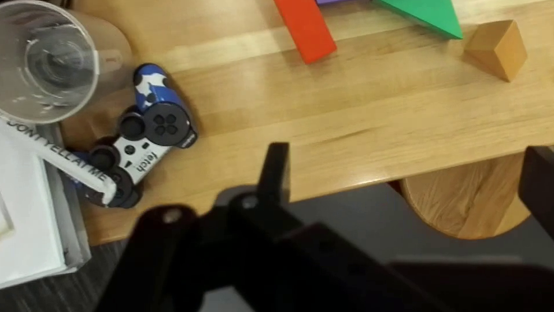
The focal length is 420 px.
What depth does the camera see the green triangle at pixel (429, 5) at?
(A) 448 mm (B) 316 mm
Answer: A
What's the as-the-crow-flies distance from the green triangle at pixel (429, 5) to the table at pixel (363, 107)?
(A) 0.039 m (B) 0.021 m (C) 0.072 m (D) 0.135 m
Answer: D
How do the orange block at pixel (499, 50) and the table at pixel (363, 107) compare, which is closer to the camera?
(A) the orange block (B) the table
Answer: A
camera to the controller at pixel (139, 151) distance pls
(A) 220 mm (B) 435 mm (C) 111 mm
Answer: B
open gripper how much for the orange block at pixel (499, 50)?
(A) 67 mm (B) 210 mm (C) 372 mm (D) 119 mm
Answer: A
